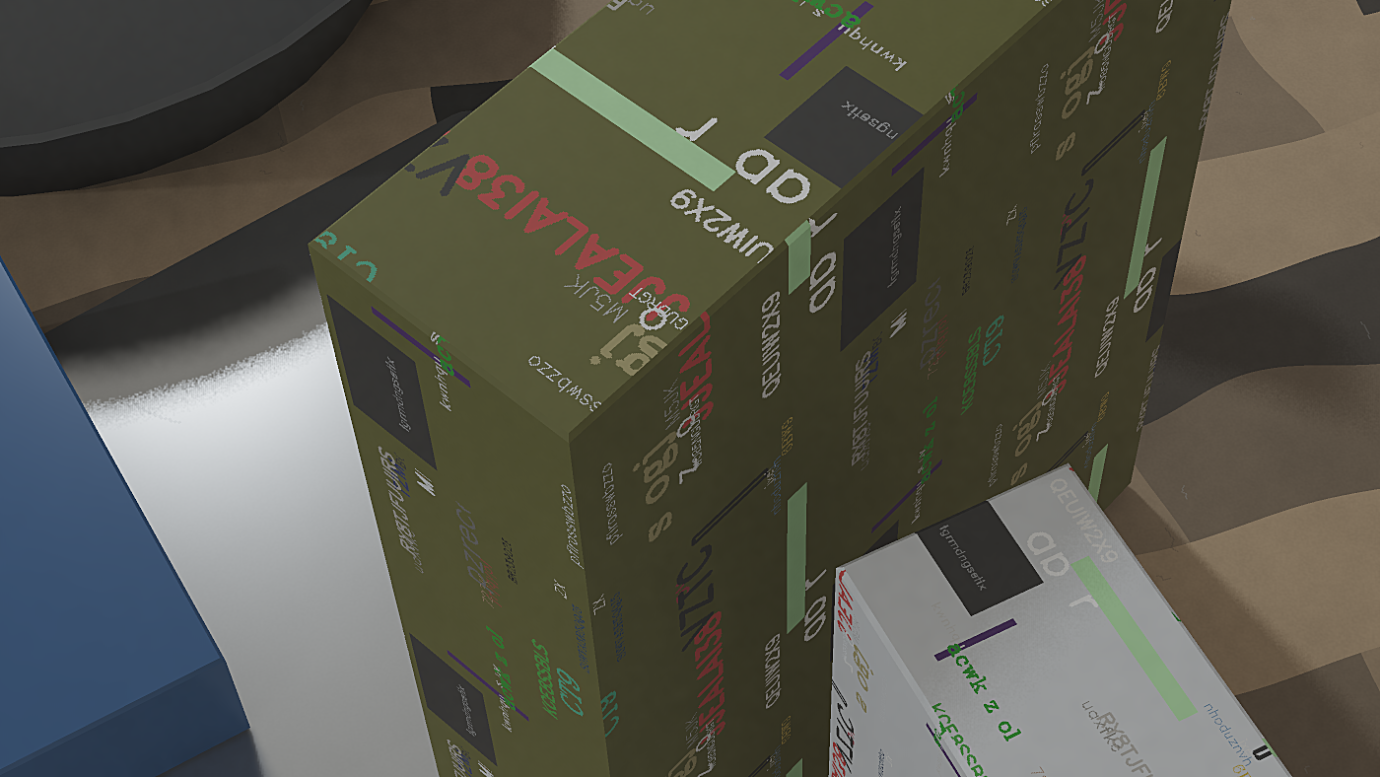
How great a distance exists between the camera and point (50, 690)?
0.519 meters

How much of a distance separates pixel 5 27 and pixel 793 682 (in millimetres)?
319

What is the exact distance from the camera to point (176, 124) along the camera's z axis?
0.613m

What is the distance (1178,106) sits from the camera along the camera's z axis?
0.458 meters

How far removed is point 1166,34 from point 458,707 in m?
0.177

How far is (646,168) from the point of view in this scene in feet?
1.217

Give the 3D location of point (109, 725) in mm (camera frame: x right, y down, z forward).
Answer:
(-120, 70, 517)

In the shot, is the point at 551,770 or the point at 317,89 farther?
the point at 317,89

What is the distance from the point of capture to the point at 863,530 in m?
0.456

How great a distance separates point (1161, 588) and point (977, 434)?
0.108 metres

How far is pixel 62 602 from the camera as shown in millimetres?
531

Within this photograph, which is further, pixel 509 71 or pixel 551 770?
pixel 509 71

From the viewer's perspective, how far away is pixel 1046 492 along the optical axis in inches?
14.52

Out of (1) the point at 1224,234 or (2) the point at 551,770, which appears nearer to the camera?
(2) the point at 551,770

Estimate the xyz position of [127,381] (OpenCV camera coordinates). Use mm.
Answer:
(-136, -2, 603)

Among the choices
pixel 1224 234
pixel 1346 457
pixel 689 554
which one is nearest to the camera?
pixel 689 554

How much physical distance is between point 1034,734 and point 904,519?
0.126 metres

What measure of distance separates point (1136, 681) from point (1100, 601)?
0.044ft

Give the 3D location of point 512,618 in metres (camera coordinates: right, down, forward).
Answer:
(-0.029, 0.038, 0.410)

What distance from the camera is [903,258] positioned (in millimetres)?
398

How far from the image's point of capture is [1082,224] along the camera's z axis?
0.454 meters

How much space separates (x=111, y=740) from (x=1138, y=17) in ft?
0.851

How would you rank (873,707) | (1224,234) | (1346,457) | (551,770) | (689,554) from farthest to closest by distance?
(1224,234)
(1346,457)
(551,770)
(689,554)
(873,707)
